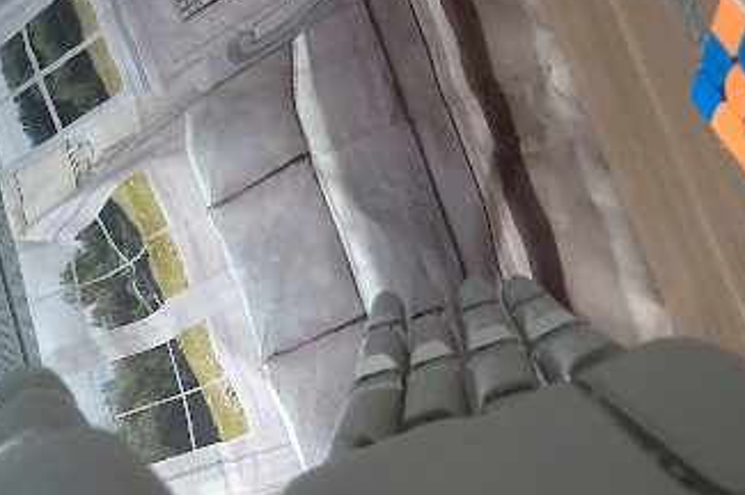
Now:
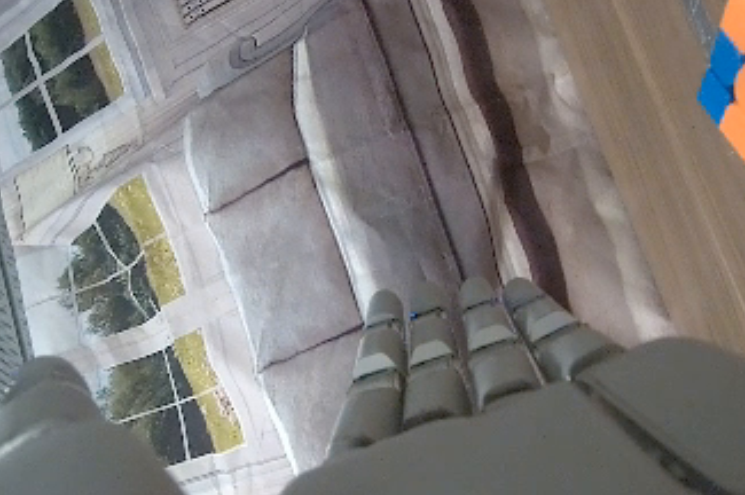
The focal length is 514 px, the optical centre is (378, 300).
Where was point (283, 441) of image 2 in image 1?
[288, 429]
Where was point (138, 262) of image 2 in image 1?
[141, 256]
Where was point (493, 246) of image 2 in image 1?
[492, 236]
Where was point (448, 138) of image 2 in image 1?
[447, 131]
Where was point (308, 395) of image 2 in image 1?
[312, 384]
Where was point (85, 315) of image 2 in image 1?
[89, 309]
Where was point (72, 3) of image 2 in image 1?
out of view
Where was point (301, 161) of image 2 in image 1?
[302, 155]
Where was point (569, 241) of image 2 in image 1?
[566, 230]
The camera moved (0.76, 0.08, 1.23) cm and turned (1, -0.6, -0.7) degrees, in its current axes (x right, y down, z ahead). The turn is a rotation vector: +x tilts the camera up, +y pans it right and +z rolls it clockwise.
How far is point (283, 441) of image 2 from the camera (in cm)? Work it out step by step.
Match in image 1: (288, 429)
Lens distortion: small, but non-square pixels can throw off triangulation
Depth by eye ≈ 59.0 cm
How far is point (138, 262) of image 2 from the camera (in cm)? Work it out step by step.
Match in image 1: (141, 256)
Lens distortion: small
With the camera's turn undone = (141, 256) rotated by (-1, 0.6, 0.7) degrees = (148, 262)
Shift in x = 148 − 138 = 10 px
Pixels from centre = 148 − 378 = -230 px
Depth = (focal length × move right − pixels from centre × move ahead) / shift = (514 × 0.76 − (-230) × 1.23) / 10 = (390.64 − (-282.9)) / 10 = 673.54 / 10 = 67.4 cm
